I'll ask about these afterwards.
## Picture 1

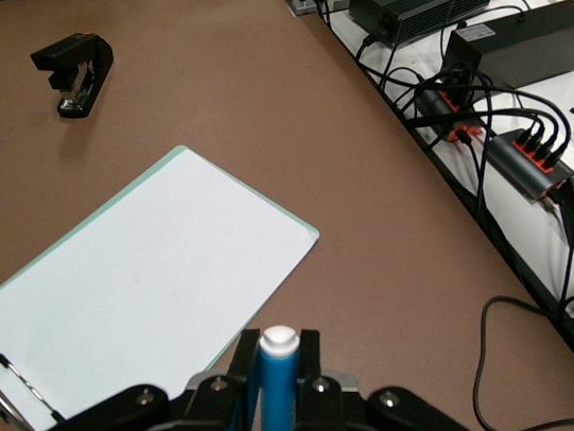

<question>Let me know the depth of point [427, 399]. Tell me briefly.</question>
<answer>About 35.9 cm from the camera.</answer>
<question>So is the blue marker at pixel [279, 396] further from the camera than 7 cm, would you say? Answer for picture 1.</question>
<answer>yep</answer>
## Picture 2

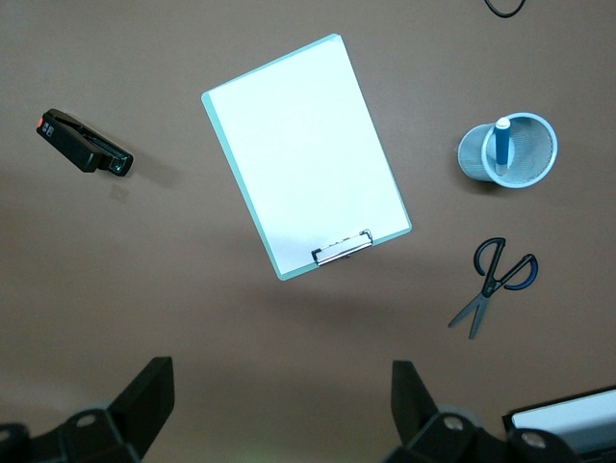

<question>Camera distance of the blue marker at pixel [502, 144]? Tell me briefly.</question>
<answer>45.9 cm from the camera.</answer>
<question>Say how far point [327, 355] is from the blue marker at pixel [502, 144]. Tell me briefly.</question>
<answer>Roughly 40.3 cm.</answer>
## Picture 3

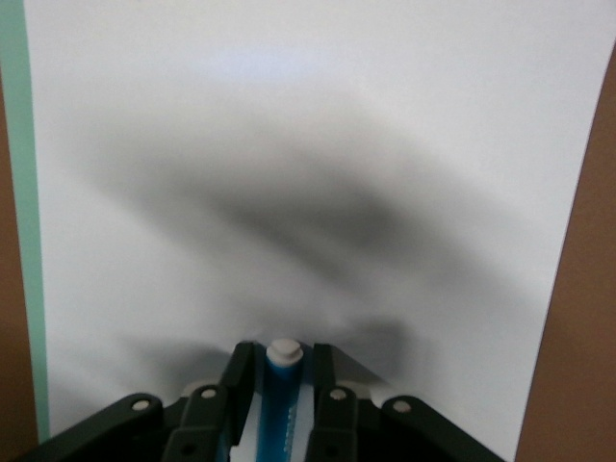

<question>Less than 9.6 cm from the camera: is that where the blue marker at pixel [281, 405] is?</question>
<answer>nope</answer>
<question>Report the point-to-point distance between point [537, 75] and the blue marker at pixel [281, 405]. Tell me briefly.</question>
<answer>15.9 cm or so.</answer>
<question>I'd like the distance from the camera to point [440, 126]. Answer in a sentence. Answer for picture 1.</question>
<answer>It's 53.5 cm away.</answer>
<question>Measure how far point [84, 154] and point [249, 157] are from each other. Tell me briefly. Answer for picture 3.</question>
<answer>About 6.6 cm, straight-line.</answer>
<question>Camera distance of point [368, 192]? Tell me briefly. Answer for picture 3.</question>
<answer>Roughly 14.3 cm from the viewpoint.</answer>
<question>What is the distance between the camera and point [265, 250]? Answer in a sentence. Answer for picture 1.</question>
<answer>It's roughly 44.3 cm from the lens.</answer>
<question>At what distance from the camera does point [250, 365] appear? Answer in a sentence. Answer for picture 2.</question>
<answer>The camera is 61.8 cm from point [250, 365].</answer>
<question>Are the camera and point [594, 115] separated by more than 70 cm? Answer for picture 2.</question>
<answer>nope</answer>
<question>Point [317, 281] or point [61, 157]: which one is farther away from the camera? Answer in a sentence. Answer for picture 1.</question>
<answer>Point [61, 157] is more distant.</answer>
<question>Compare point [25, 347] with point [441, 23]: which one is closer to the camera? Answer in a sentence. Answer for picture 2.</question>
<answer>Point [441, 23] is nearer.</answer>
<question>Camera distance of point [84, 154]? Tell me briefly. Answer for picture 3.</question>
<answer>14.7 cm.</answer>
